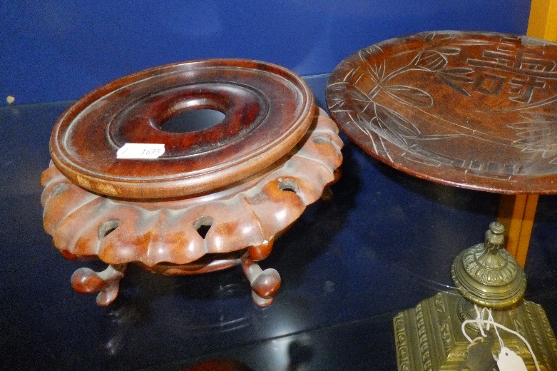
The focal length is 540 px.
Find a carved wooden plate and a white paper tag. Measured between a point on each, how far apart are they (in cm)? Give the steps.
Carved wooden plate: pixel (501, 113), depth ≈ 43.9 cm
White paper tag: pixel (140, 151), depth ≈ 37.4 cm
Gap across the image ≈ 27.0 cm
Depth gap = 43.9 - 37.4 = 6.5 cm
Straight-line distance = sqrt(gap across the image^2 + depth gap^2) = sqrt(27.0^2 + 6.5^2) = 27.8 cm
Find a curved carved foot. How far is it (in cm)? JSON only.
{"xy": [99, 282], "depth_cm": 43.6}
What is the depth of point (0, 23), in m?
0.516
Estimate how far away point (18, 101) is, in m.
0.556
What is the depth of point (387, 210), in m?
0.583
